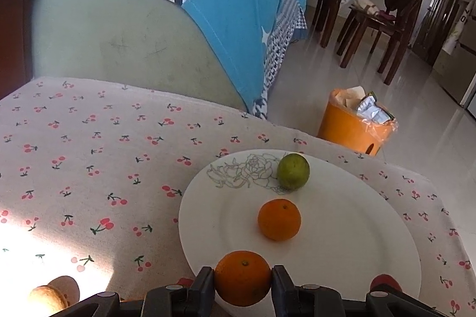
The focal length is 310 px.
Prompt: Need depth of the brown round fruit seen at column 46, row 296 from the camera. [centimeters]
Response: About 14.3 cm.

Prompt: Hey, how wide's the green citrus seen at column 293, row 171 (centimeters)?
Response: 3.1 cm or so.

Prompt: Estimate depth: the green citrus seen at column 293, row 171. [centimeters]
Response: 26.9 cm, roughly.

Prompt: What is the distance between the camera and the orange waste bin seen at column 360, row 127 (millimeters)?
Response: The orange waste bin seen at column 360, row 127 sits about 701 mm away.

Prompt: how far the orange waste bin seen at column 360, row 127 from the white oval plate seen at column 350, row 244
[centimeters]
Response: About 53.2 cm, straight-line.

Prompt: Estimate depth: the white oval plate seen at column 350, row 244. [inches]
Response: The depth is 9.9 in.

